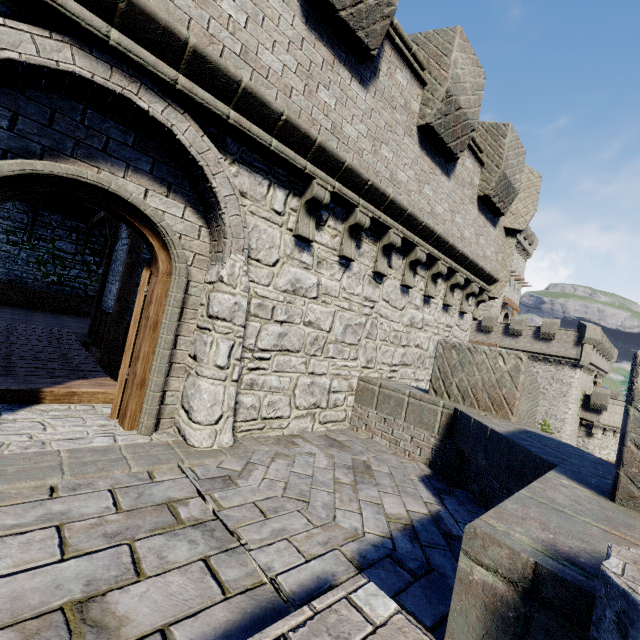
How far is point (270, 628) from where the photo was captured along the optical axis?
4.25 ft

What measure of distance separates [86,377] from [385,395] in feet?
16.7

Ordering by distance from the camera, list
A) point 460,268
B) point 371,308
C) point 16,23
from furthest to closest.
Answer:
point 460,268 > point 371,308 > point 16,23

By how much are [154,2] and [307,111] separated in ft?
6.36

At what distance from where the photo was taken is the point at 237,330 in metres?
4.14

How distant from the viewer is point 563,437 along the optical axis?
31844 millimetres

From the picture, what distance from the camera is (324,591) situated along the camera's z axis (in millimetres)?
2211

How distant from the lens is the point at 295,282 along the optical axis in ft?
16.5

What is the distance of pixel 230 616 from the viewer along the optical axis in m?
1.89

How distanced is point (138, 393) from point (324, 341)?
2.89m

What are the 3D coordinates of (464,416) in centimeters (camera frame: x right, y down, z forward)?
(204, 136, 452)

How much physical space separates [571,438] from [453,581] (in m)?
39.9

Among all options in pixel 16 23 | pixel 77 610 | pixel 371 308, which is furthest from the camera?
pixel 371 308

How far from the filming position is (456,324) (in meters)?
8.99

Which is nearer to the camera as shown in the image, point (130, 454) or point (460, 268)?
point (130, 454)

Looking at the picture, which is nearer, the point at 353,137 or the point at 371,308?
the point at 353,137

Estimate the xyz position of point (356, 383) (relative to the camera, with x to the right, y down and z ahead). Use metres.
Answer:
(0.72, 1.25, 6.31)

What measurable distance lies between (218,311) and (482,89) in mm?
7062

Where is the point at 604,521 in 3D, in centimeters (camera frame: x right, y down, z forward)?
(149, 106, 168)

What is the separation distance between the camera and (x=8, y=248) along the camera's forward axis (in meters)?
15.6

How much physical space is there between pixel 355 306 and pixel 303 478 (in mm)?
3232

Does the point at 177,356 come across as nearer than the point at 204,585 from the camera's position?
No

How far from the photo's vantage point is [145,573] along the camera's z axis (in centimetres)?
209
